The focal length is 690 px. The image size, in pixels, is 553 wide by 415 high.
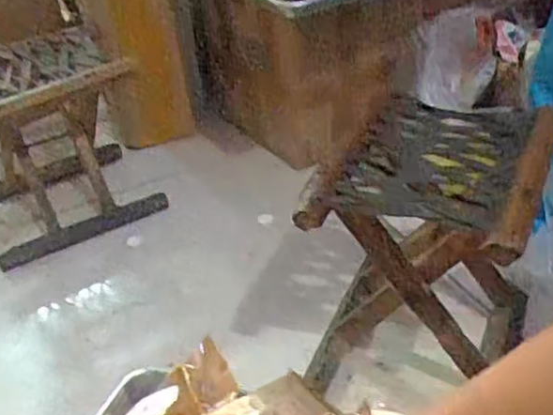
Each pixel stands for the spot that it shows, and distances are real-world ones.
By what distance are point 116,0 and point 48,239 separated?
0.438 metres

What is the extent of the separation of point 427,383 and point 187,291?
1.215 feet

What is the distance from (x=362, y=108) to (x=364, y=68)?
0.327ft

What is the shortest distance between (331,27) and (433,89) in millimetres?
217

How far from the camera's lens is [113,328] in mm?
939

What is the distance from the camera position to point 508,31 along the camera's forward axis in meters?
1.223

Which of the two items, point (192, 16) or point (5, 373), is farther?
point (192, 16)

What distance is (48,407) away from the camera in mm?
831

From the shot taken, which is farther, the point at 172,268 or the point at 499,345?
the point at 172,268

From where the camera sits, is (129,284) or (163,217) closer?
(129,284)

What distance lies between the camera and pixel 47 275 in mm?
1037

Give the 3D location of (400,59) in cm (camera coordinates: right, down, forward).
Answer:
(20.0, -23.9, 111.2)

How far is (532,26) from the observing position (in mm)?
1234

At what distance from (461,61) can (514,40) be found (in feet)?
0.702

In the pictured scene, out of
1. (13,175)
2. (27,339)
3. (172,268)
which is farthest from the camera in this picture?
(13,175)

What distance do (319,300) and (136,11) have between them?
0.629 m

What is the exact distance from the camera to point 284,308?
3.080ft

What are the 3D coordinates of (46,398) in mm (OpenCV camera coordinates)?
(-283, 235, 845)

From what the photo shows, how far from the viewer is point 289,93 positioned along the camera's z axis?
1.284m

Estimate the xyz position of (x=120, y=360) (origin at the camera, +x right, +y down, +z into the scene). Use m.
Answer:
(-0.201, 0.197, 0.886)

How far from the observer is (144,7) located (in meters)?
1.214

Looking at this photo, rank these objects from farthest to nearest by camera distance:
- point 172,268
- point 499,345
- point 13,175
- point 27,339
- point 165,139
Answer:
point 165,139
point 13,175
point 172,268
point 27,339
point 499,345

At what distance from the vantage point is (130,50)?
1.315m
